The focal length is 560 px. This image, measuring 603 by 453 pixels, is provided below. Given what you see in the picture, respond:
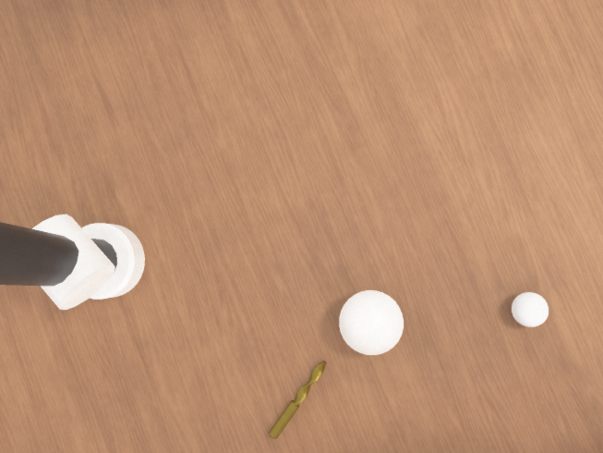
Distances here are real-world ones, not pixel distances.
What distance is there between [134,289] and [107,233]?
0.073 meters

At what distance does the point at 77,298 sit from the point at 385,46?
40.8cm

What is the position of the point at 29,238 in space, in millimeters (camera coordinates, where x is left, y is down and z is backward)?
(214, 10, -434)

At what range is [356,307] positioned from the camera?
1.754ft

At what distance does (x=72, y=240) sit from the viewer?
51.7cm

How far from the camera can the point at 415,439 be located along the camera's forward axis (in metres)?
0.575

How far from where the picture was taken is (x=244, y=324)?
0.605 metres

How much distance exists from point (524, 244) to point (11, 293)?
1.883 ft

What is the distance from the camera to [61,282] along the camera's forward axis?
50.1cm

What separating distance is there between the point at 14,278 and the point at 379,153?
0.368 m

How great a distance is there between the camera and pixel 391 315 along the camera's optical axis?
1.738ft

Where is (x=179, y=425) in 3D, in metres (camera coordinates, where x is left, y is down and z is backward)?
(0.134, 0.218, -0.609)

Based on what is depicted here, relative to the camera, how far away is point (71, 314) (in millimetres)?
633

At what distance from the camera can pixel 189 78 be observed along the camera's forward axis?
627 mm

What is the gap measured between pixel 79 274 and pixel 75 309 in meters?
0.149

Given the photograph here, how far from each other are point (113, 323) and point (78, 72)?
294 mm

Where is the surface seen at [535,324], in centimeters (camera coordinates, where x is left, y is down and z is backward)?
(-22.5, 9.4, -53.8)

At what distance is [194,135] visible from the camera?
24.53 inches
